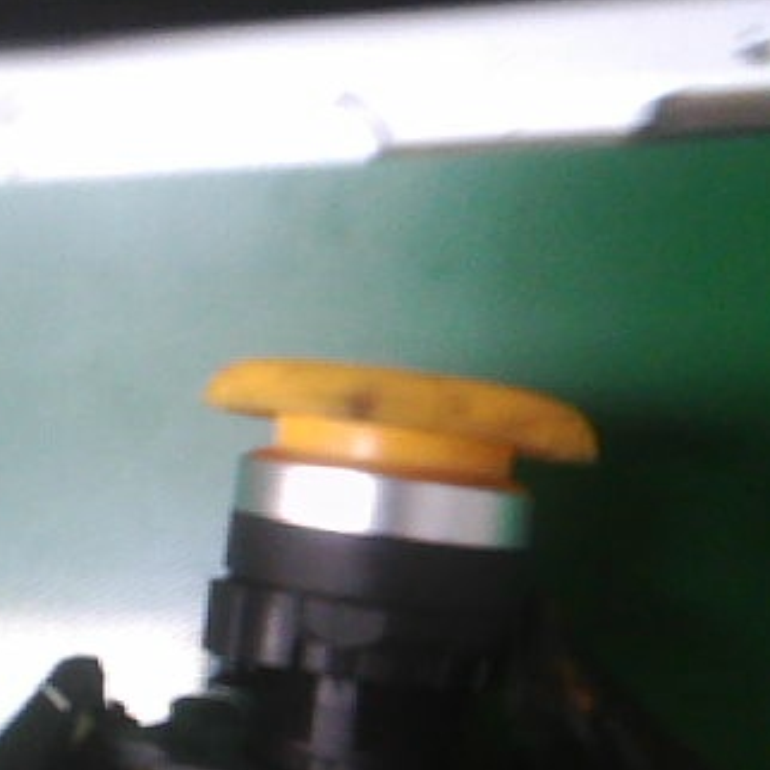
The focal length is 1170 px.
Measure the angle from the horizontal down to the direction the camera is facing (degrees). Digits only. 80
